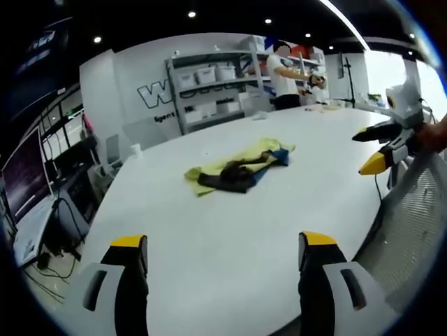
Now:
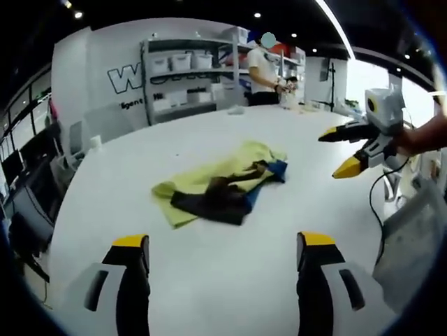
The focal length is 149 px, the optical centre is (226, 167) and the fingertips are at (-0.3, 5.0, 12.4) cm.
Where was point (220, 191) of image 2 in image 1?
[233, 170]
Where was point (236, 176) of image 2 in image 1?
[245, 160]
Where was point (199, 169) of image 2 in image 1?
[221, 159]
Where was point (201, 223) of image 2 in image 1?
[217, 192]
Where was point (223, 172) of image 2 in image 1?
[237, 158]
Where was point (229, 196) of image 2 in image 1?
[239, 174]
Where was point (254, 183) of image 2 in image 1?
[260, 165]
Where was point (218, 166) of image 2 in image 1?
[234, 156]
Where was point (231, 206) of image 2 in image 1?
[240, 181]
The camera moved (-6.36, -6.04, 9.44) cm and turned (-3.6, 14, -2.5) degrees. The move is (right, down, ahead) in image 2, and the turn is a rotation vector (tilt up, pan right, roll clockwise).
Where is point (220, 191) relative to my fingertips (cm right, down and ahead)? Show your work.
Match in image 1: (233, 170)
Lens distortion: small
Without the rotation = (233, 170) rotated by (3.6, -14, 2.5) degrees = (196, 160)
Disparity in y = 160 - 191 = -31 px
Pixels from centre = 160 - 167 = -7 px
Depth = (focal length × move down - pixels from centre × move ahead) / disparity = (149 × (-6.04) - (-7) × 9.44) / (-31) = (-899.96 - (-66.08)) / (-31) = -833.88 / (-31) = 26.9 cm
Right of the camera ≈ -1.0 cm
Down from the camera ≈ 4.2 cm
From the fingertips = (right, down, depth) - fingertips = (-1.0, 4.2, 26.9) - (-0.3, 5.0, 12.4) = (-0.7, -0.8, 14.5) cm
Between the fingers? no
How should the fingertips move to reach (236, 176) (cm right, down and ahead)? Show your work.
Match in image 1: (245, 160)
Lens distortion: small
Without the rotation = (245, 160) rotated by (3.6, -14, 2.5) degrees = (209, 151)
Disparity in x = 209 - 236 = -27 px
Pixels from centre = 209 - 226 = -17 px
Depth = (focal length × move right - pixels from centre × move ahead) / disparity = (149 × (-6.36) - (-17) × 9.44) / (-27) = (-947.64 - (-160.48)) / (-27) = -787.16 / (-27) = 29.2 cm
Right of the camera = (x - centre x) × depth / focal length = (236 - 226) × 29.2 / 149 = 2.0 cm
Down from the camera = (y - centre y) × depth / focal length = (176 - 167) × 29.2 / 149 = 1.8 cm
From the fingertips = (right, down, depth) - fingertips = (2.0, 1.8, 29.2) - (-0.3, 5.0, 12.4) = (2.3, -3.2, 16.8) cm
Between the fingers? no
